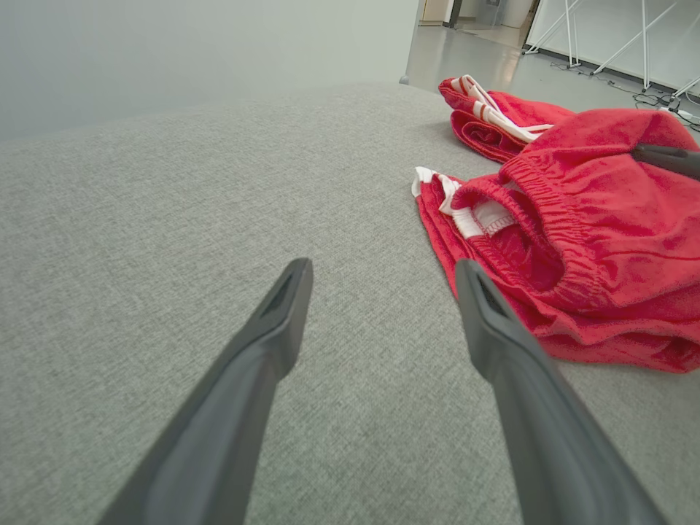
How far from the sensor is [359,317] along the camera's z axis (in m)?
0.158

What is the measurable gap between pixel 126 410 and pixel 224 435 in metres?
0.078

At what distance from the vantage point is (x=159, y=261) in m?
0.167

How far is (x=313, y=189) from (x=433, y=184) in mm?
79

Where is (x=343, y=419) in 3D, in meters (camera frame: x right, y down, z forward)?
(-0.002, 0.055, 0.126)

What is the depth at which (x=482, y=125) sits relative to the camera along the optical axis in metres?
0.309

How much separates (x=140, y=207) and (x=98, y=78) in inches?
18.45

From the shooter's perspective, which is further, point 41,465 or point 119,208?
point 119,208

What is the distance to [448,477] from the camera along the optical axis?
0.389 feet

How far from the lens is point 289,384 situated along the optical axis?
13.2cm

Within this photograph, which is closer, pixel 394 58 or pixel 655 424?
pixel 655 424

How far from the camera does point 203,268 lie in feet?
0.548

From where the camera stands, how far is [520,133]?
292 millimetres

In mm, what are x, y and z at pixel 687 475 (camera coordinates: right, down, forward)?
(143, 91, 136)

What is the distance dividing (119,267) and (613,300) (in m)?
0.216

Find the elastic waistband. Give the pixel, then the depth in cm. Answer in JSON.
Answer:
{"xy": [548, 218], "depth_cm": 16.6}

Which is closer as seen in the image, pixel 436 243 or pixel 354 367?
pixel 354 367

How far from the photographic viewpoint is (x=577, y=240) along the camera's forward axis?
0.518 feet
